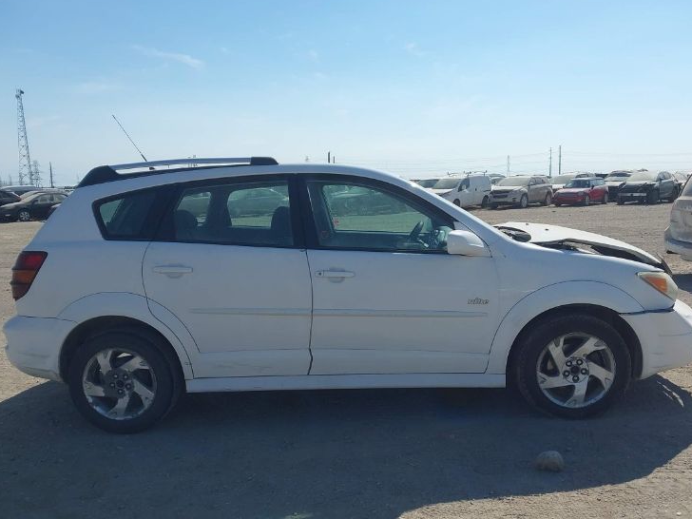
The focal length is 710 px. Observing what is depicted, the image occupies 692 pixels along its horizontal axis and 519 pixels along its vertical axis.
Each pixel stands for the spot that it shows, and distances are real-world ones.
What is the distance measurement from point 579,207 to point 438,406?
31.3 meters

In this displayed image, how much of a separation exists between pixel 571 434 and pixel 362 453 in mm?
1382

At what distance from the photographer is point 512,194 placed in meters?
36.2

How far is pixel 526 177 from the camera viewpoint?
130 ft

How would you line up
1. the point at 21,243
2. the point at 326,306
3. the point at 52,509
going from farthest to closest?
the point at 21,243, the point at 326,306, the point at 52,509

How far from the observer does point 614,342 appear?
4.81m

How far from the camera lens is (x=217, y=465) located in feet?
14.3

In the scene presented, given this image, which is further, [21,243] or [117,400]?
[21,243]

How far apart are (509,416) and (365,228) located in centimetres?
167

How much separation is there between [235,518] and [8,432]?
2173mm

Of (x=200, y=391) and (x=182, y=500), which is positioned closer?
(x=182, y=500)

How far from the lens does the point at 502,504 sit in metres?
3.78

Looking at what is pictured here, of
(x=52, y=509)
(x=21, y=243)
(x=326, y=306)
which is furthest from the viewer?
(x=21, y=243)

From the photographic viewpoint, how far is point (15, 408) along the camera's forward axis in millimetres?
5433

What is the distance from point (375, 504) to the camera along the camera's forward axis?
381cm

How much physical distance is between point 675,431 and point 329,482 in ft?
7.70

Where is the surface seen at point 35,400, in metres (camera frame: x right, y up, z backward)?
(-2.43, -1.10, -5.58)

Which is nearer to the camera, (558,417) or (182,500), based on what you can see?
(182,500)

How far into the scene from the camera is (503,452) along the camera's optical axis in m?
4.41

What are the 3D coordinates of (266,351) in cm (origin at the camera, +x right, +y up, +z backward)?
(-53, -62, -481)

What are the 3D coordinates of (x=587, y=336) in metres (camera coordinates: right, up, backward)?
(1.65, -0.53, -4.84)

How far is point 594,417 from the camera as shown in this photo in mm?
4887

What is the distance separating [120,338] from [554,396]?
2.98 m
